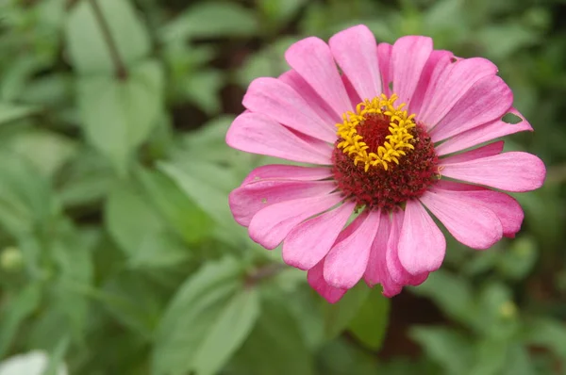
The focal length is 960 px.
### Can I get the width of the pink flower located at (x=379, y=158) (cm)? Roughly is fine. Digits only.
6

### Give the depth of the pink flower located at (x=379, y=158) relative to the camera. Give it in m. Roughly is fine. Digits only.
0.19

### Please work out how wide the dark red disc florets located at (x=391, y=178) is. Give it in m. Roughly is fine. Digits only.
0.02

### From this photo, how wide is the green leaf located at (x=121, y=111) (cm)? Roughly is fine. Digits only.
3

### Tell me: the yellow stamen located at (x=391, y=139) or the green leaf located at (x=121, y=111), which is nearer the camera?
yellow stamen

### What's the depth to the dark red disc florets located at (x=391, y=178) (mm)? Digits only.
193

